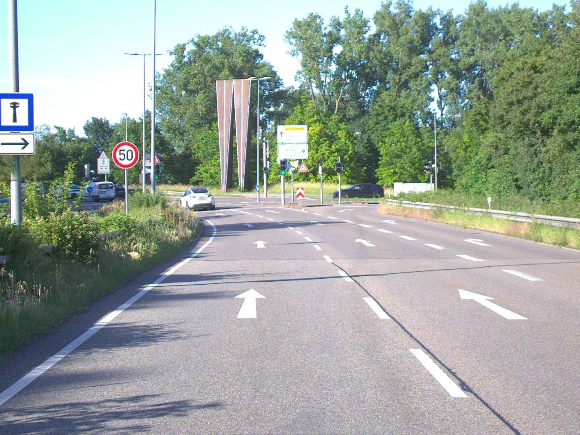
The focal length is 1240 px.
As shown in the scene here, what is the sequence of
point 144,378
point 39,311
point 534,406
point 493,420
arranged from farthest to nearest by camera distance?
point 39,311 > point 144,378 > point 534,406 > point 493,420

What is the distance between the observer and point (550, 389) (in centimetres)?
1003

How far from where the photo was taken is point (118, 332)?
14012 mm

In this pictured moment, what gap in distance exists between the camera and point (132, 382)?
407 inches

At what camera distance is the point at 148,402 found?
9.31 meters

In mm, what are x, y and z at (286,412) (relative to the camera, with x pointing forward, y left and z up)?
(8845, 26, -1380)

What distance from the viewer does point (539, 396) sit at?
9.72 m

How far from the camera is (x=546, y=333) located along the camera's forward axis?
46.4 ft

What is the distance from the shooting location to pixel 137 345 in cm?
1275

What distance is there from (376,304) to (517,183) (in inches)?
1641

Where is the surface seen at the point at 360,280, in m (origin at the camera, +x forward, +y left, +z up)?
(22.36, -1.27, -1.12)

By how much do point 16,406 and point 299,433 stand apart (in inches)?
89.4

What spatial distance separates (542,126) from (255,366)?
44786mm

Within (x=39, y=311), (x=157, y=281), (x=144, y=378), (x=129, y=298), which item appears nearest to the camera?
(x=144, y=378)

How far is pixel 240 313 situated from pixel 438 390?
6.51 meters

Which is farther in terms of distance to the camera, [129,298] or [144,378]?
[129,298]

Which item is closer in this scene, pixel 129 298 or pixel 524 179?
pixel 129 298

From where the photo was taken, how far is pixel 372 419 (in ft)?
28.2

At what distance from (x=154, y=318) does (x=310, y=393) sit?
6.00 meters

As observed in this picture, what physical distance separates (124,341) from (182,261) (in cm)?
1551

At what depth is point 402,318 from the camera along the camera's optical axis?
1574 cm

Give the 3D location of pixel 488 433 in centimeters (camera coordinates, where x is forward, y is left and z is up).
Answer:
(826, -132, -142)
